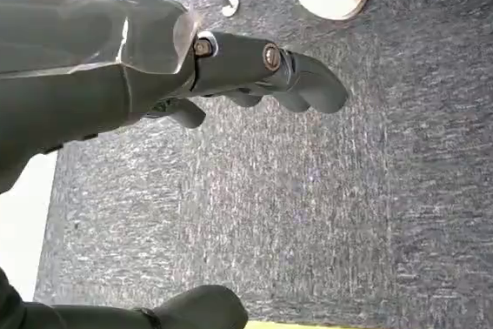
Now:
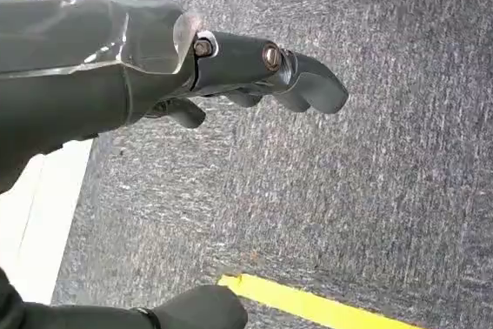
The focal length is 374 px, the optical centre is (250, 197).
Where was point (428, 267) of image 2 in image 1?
[367, 273]
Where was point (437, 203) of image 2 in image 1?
[363, 214]
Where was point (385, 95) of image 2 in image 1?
[304, 131]
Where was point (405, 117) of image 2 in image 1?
[323, 146]
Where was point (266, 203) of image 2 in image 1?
[218, 245]
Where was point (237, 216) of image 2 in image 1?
[194, 263]
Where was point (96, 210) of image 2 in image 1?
[58, 287]
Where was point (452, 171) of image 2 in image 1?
[369, 184]
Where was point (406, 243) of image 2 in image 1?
[345, 255]
